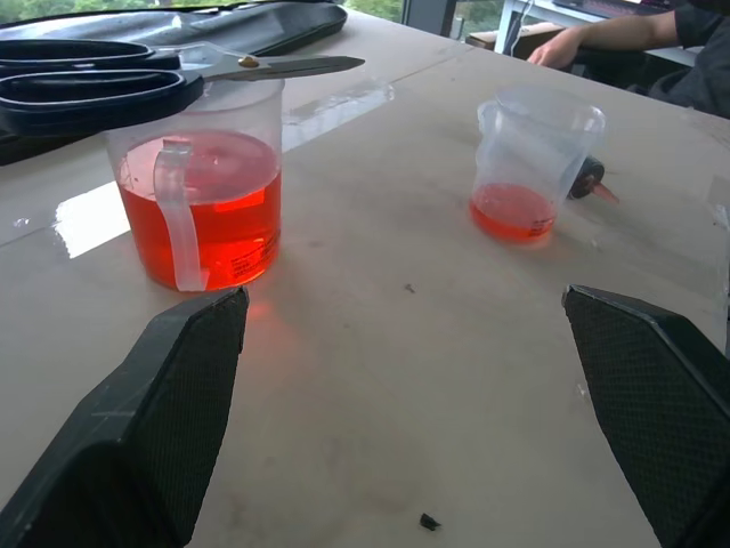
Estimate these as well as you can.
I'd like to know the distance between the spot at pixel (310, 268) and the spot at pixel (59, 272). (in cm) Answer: About 13 cm
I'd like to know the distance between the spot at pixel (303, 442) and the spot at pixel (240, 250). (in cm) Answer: About 10 cm
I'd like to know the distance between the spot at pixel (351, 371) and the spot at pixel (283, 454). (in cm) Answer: About 5 cm
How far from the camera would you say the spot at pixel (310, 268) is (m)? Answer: About 0.26 m
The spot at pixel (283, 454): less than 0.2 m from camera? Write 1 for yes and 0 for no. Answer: 1
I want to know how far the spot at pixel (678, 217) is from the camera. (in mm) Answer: About 347 mm
